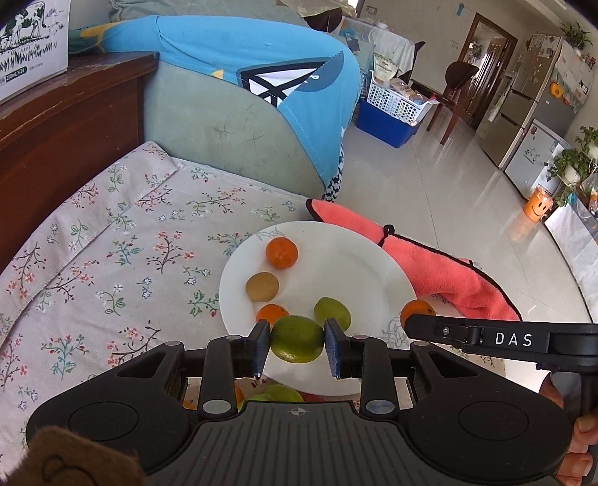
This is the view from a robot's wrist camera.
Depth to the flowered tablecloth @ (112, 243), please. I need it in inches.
About 10.6 in from the camera.

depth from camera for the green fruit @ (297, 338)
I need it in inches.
Looks like 5.5 in.

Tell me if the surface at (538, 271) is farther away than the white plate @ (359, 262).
Yes.

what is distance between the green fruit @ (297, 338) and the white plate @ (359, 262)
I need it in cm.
That's roughly 20.0 cm.

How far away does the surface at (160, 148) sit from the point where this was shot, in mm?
Approximately 371 mm.

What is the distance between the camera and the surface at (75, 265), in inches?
9.3 in.

